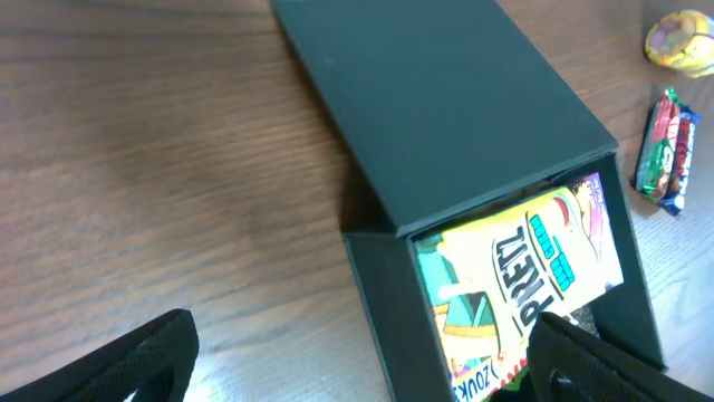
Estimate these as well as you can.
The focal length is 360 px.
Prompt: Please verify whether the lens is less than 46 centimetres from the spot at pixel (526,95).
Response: yes

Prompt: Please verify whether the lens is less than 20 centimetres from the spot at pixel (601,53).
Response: no

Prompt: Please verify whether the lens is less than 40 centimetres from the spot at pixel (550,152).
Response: yes

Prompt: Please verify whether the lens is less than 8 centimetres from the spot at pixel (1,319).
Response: no

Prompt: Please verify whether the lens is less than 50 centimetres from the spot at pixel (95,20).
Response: yes

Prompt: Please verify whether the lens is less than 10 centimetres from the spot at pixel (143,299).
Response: no

